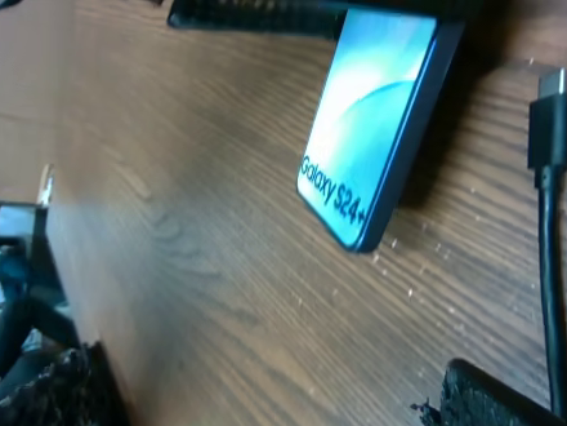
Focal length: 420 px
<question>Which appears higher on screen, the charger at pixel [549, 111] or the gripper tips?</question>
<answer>the charger at pixel [549, 111]</answer>
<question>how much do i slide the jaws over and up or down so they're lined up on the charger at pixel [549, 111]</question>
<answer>0.078 meters right; 0.052 meters up</answer>
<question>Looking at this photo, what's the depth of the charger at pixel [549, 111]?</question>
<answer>0.117 meters</answer>
